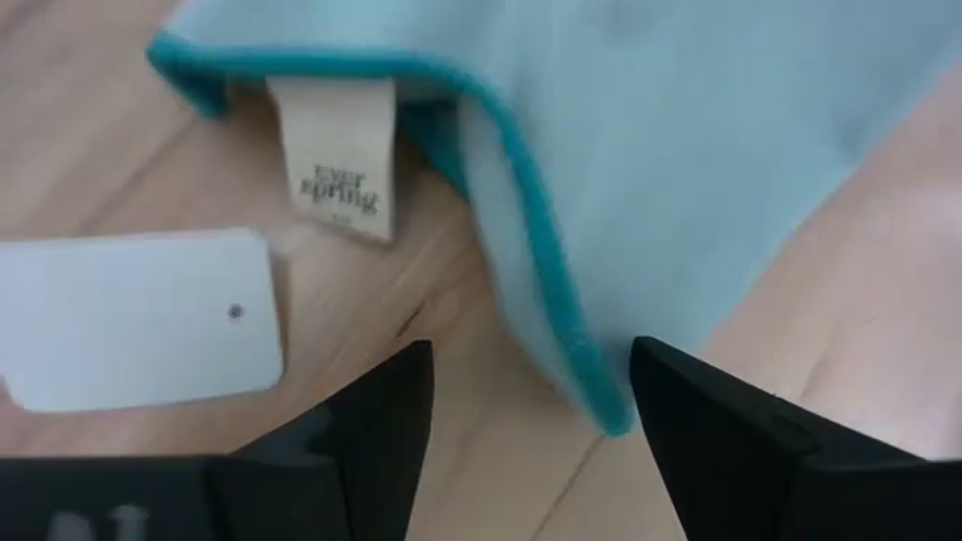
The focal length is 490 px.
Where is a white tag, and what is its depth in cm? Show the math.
Location: (335, 111)
Opposite edges: (329, 222), (331, 79)
Apparent span = sqrt((331 - 329)^2 + (222 - 79)^2) = 143 px
Physical span: about 3.0 cm
Distance = focal length * physical span / apparent span = 490 * 3.0 / 143 = 10.3 cm
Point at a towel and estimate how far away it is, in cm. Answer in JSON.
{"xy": [647, 128], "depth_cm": 12.8}
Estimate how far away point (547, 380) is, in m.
0.12
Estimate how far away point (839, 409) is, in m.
0.14
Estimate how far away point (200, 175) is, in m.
0.11
